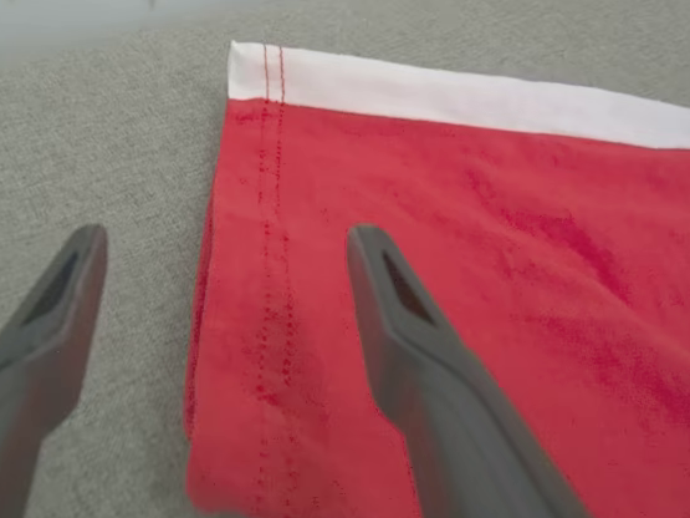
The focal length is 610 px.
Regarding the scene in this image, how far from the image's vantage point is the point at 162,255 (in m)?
0.15

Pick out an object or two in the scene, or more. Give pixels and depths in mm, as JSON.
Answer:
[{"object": "red cloth", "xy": [607, 311], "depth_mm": 159}]

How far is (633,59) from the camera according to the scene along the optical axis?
0.26 metres

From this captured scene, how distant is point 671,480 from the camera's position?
0.455 feet

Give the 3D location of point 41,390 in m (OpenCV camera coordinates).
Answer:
(-0.037, 0.016, 0.071)

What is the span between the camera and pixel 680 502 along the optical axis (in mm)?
137

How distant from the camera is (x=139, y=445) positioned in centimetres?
12.2

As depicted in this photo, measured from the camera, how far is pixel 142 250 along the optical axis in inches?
5.82

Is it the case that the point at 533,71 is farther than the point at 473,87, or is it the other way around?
the point at 533,71

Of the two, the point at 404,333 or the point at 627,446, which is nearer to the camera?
the point at 404,333

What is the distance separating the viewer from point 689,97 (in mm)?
251

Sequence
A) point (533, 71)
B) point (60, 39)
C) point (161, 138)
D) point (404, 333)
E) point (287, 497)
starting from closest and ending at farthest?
1. point (404, 333)
2. point (287, 497)
3. point (161, 138)
4. point (533, 71)
5. point (60, 39)

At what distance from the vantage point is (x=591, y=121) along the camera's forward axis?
20.4 cm

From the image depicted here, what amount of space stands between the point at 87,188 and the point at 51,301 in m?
0.08

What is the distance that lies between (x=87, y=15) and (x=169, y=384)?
0.973 ft

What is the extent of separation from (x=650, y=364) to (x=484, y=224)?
4.9cm

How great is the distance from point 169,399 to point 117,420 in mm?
12

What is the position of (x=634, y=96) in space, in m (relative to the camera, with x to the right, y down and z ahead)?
(0.096, -0.055, 0.222)
